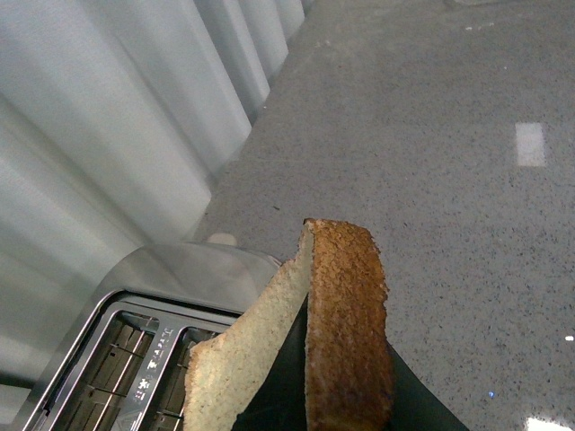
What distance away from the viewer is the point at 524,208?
38.5cm

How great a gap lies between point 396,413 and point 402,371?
10 mm

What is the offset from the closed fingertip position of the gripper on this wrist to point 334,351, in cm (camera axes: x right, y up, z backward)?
(0.1, -0.2, 3.3)

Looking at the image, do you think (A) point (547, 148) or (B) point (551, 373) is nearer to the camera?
(B) point (551, 373)

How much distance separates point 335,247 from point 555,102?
52.4cm

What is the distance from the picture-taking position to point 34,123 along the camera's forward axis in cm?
34.6

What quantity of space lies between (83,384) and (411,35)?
69.8 cm

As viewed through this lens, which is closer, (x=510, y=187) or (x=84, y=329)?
(x=84, y=329)

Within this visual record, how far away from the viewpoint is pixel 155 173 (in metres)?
0.44

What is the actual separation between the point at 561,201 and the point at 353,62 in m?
0.41

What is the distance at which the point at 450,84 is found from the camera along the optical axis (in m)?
0.53

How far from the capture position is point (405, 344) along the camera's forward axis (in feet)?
1.12

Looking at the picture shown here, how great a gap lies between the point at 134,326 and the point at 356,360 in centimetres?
20.0

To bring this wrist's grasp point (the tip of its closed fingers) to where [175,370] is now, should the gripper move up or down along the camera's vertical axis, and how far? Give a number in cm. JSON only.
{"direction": "down", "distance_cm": 6.4}

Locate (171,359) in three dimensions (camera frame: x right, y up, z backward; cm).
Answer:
(-6.7, -8.0, -20.3)

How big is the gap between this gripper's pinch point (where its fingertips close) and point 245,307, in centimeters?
11.3

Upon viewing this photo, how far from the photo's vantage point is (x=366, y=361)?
0.07 m

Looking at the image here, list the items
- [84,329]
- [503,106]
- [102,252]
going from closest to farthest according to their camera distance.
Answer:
[84,329]
[102,252]
[503,106]

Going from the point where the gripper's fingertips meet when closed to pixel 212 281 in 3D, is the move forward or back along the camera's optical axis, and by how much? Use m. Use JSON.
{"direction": "forward", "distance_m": 0.122}

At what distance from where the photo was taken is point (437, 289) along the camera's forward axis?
1.188 ft

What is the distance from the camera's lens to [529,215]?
378 mm

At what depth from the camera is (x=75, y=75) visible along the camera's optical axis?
1.097 ft

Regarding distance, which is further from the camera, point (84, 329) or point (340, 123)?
point (340, 123)

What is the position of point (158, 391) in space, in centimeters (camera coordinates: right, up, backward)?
(-7.1, -9.5, -19.5)

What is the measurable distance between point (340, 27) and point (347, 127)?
1.037 feet

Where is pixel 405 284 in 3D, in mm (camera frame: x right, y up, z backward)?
(123, -68, -375)

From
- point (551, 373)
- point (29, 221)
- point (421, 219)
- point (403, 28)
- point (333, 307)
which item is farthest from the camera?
point (403, 28)
